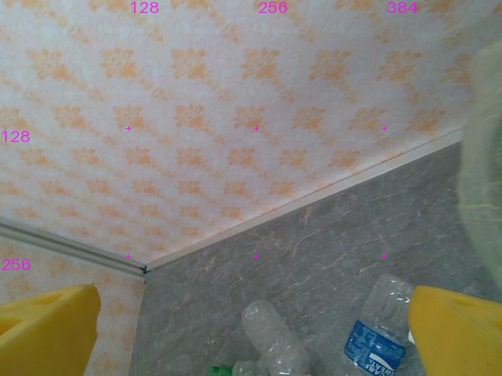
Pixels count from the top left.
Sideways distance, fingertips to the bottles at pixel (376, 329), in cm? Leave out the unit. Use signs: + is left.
-15.3
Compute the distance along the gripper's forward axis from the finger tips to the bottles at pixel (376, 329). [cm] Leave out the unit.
19.4
